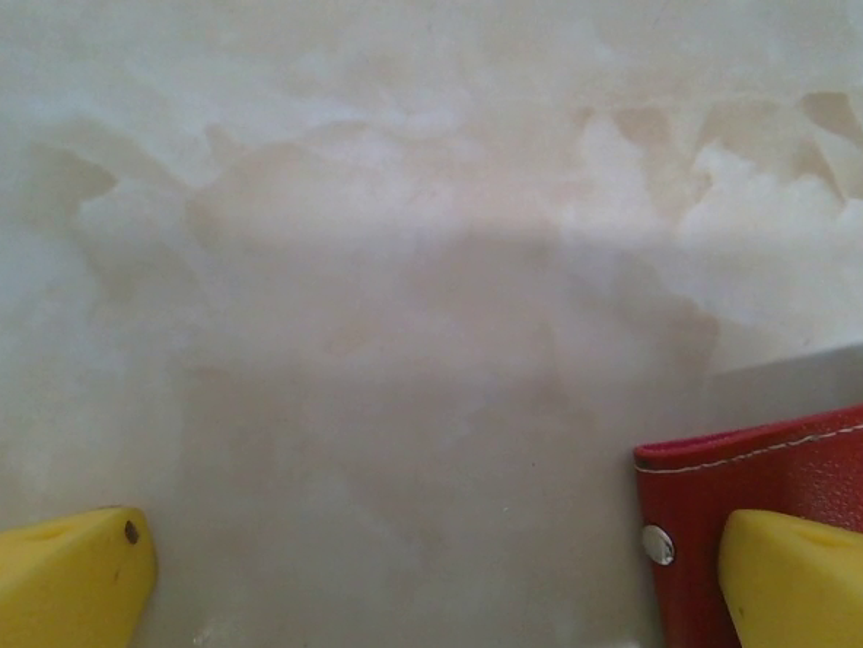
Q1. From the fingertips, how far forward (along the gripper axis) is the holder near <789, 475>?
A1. about 0.6 cm

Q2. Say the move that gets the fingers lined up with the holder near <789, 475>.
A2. right by 5.9 cm, then up by 0.8 cm

